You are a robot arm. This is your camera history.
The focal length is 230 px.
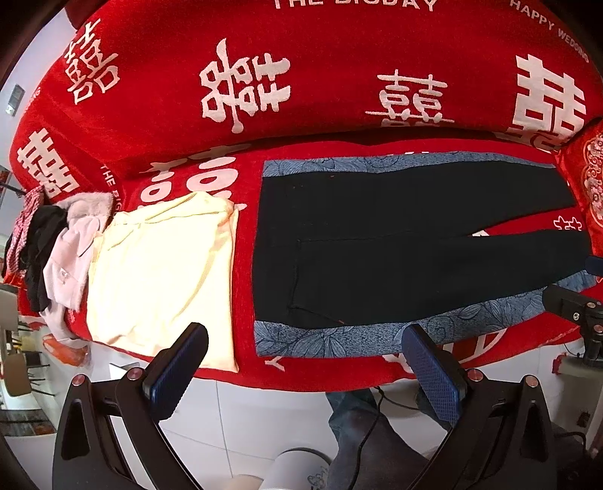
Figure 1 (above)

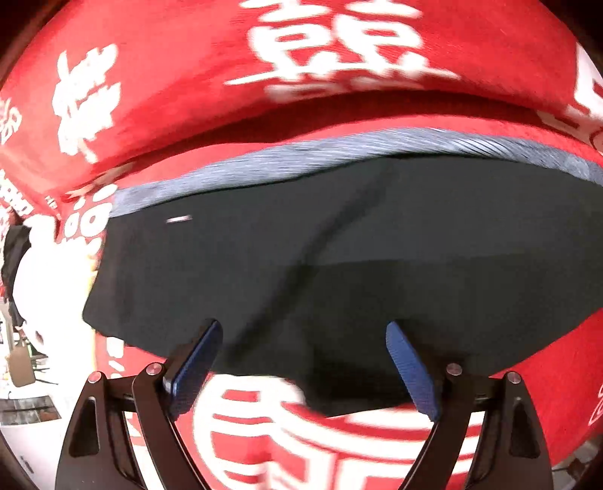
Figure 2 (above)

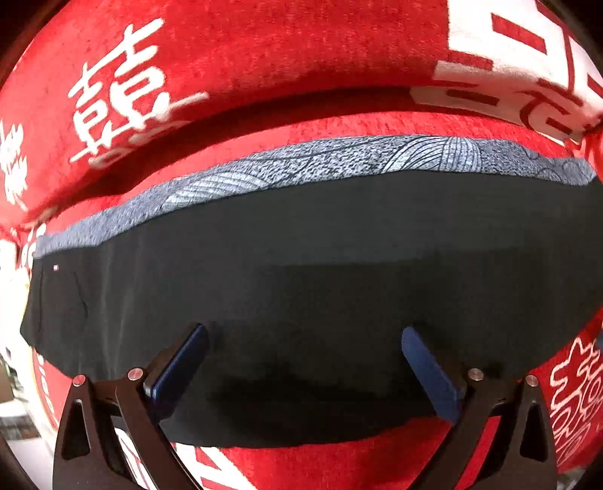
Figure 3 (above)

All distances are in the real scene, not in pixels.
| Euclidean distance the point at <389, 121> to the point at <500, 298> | 17.0 cm |
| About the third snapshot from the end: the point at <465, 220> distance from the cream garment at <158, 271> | 60.3 cm |
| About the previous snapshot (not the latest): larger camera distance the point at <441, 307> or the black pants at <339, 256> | the black pants at <339, 256> |
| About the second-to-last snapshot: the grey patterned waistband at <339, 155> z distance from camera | 18.0 cm |
